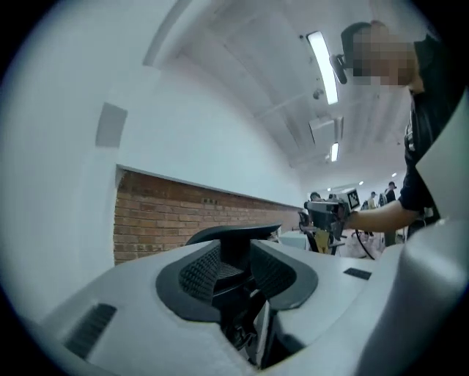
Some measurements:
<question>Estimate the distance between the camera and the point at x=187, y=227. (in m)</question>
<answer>about 0.868m</answer>
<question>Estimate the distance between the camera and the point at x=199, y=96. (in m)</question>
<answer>about 1.063m</answer>
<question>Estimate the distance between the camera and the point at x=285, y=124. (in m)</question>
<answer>about 2.293m</answer>
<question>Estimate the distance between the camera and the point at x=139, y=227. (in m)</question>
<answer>about 0.600m</answer>
